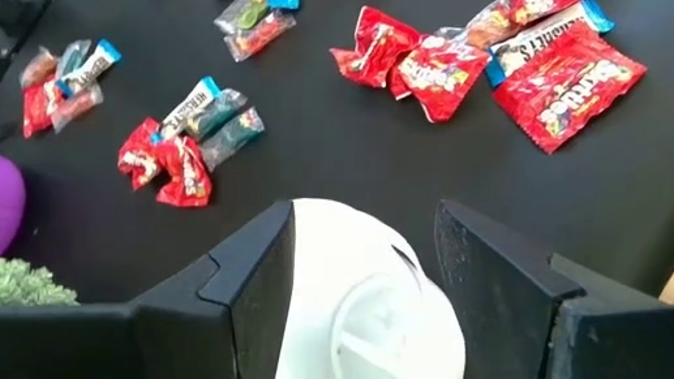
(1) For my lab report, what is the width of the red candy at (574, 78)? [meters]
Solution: 0.081 meters
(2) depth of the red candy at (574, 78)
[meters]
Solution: 0.299 meters
